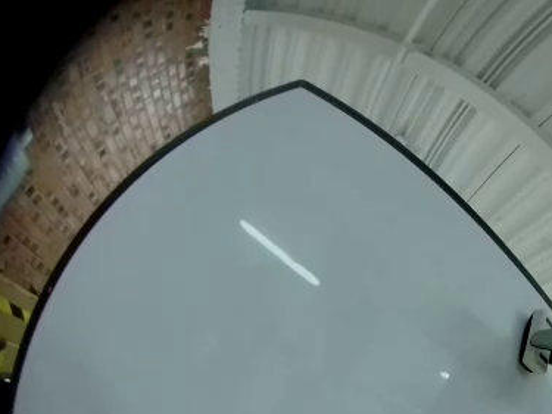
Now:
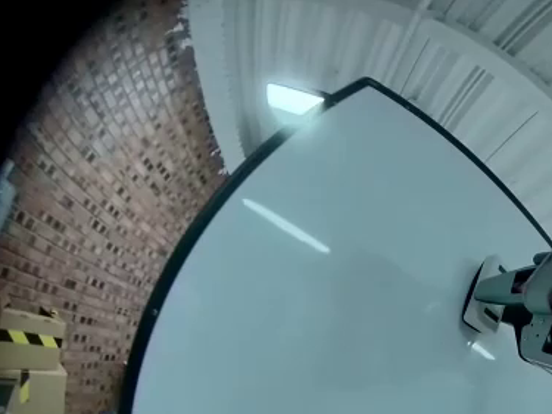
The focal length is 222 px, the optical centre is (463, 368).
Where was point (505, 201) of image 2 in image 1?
[443, 199]
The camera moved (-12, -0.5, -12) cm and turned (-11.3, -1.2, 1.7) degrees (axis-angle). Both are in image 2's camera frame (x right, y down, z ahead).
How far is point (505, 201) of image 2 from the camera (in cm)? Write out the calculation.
In image 1: (443, 199)
Lens distortion: too large to triangulate
Depth by eye ≈ 37.9 cm
